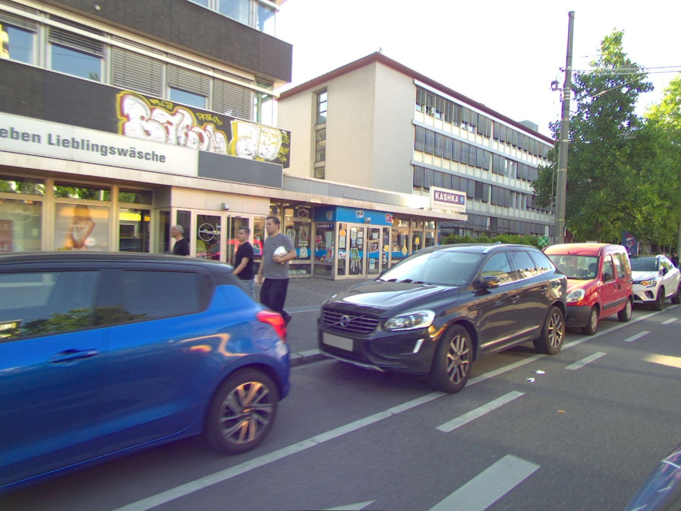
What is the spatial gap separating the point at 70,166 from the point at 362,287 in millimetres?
8433

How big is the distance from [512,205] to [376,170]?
75.6 ft

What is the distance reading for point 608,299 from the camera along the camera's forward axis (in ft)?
28.7

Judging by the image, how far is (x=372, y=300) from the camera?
15.5 feet

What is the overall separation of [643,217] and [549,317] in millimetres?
24074

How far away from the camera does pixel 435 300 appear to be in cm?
460

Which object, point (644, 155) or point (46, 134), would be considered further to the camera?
point (644, 155)

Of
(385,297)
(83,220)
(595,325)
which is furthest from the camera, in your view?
(83,220)

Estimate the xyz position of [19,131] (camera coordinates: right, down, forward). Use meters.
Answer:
(-7.21, -2.68, 9.40)

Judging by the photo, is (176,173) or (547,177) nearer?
(176,173)

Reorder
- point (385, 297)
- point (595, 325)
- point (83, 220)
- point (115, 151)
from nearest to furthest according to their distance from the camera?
point (385, 297) < point (595, 325) < point (115, 151) < point (83, 220)

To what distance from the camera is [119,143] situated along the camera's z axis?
1081 cm

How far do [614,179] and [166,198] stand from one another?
24315mm

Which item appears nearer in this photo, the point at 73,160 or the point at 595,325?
the point at 595,325

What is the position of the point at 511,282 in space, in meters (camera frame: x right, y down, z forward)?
(2.27, 0.34, 5.62)

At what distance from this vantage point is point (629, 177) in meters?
23.7

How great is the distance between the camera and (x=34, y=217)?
11.1m

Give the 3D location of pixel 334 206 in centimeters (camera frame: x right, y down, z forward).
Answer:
(-21, -179, 1604)

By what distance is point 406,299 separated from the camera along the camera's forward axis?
470 centimetres

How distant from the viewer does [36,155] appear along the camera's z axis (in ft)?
30.9

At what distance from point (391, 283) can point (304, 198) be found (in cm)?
980

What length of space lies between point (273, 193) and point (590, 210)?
2025 centimetres

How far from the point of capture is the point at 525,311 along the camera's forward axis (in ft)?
19.0
